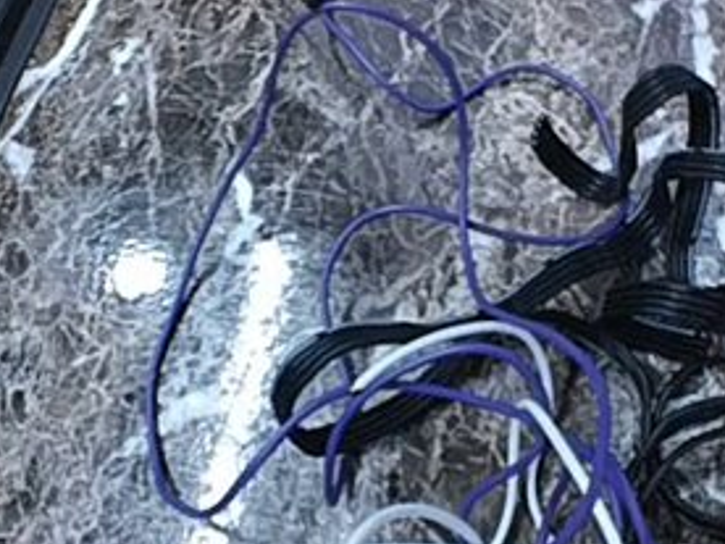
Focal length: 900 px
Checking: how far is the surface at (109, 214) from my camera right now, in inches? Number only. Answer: 8.7
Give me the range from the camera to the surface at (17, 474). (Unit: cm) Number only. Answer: 19.5
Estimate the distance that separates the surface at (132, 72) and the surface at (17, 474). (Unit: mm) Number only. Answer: 113
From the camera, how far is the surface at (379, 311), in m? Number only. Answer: 0.196
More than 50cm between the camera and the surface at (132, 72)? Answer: No.
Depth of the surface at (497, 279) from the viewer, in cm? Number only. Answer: 19.5
